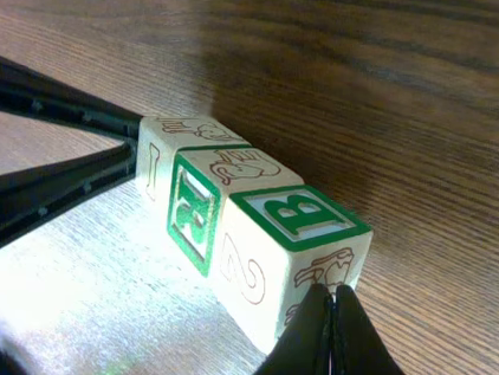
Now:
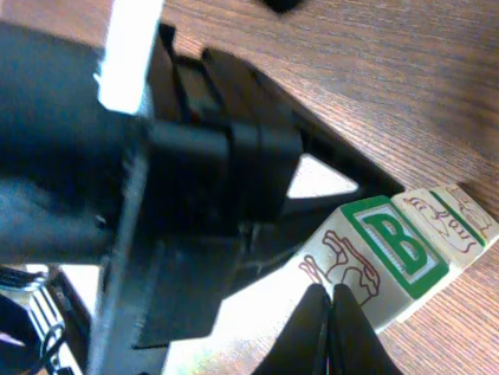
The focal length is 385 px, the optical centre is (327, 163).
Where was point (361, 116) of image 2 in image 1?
[163, 62]
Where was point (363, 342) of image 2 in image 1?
on the gripper
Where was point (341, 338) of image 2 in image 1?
on the gripper
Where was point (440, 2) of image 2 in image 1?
out of view
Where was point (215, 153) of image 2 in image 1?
out of view
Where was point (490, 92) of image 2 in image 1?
out of view
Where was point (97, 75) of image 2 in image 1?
out of view
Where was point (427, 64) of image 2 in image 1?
out of view
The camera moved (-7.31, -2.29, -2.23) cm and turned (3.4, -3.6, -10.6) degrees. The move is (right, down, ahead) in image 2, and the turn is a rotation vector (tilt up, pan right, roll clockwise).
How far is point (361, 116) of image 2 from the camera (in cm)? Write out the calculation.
Match in image 1: (163, 62)
Lens distortion: small
Corrected for the turn = (163, 62) rotated by (-3.4, 3.6, 10.6) degrees = (211, 63)
Parallax in x = 211 - 361 = -150 px
Pixels from centre = 211 - 327 = -116 px
Depth = (focal length * move right - pixels from centre * move ahead) / parallax = (385 * (-7.31) - (-116) * (-2.23)) / (-150) = (-2814.35 - 258.68) / (-150) = -3073.03 / (-150) = 20.5 cm
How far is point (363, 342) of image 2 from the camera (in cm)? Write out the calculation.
Match in image 1: it moves with the camera, so can't triangulate
Estimated depth ~ 6.4 cm
